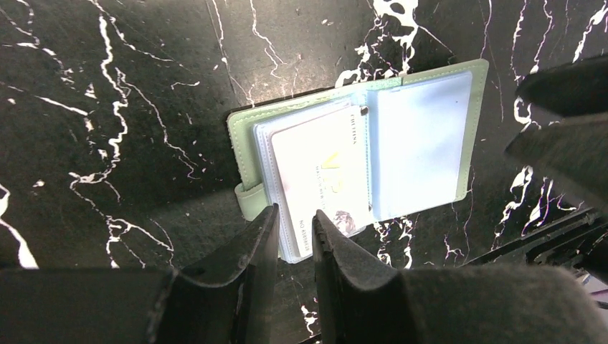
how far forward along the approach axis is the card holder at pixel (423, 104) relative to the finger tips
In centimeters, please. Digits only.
6.9
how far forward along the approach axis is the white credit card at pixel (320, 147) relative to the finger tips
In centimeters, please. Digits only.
4.2
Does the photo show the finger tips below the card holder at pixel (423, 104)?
yes
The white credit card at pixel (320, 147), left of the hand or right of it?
right
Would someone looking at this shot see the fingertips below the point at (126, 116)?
yes
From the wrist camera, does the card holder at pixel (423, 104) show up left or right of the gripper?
right
